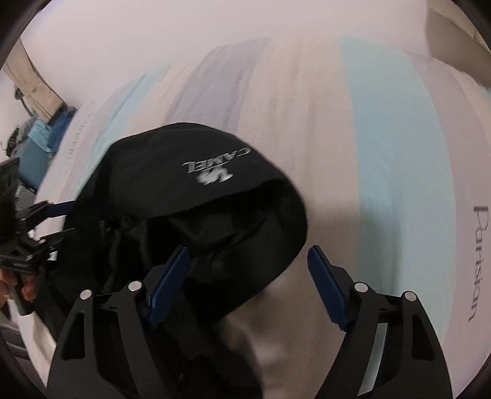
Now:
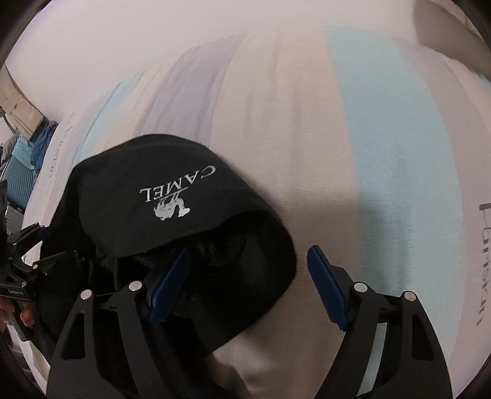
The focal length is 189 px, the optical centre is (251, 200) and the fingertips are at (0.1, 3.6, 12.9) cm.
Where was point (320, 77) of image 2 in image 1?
[334, 82]
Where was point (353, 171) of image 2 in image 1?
[358, 165]
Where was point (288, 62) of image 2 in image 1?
[307, 67]
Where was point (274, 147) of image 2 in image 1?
[293, 140]
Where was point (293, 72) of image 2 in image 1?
[311, 76]
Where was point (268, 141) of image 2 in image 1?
[287, 134]
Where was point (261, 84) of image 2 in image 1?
[284, 85]
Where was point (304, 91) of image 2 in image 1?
[320, 93]
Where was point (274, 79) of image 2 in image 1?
[295, 81]
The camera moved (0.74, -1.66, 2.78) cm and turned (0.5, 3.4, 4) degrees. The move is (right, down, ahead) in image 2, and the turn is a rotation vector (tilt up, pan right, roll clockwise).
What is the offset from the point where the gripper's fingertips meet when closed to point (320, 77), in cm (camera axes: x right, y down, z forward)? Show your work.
Match in image 1: (334, 82)
Lens distortion: too large to triangulate
Depth by eye ~ 17.5 cm
Right of the camera ~ 8.1 cm
Down from the camera ~ -14.3 cm
From the fingertips = (right, down, depth) - fingertips = (8.1, -14.3, 17.5) - (0.1, 3.6, 12.9) = (8.0, -17.9, 4.6) cm
Would the fingertips close on that exact spot? no
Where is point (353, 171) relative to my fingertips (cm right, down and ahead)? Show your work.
Match in image 1: (358, 165)
Lens distortion: too large to triangulate
Depth by eye ~ 13.7 cm
Right of the camera ~ 8.4 cm
Down from the camera ~ -2.4 cm
From the fingertips = (right, down, depth) - fingertips = (8.4, -2.4, 13.7) - (0.1, 3.6, 12.9) = (8.3, -6.0, 0.8) cm
Would the fingertips close on that exact spot? no
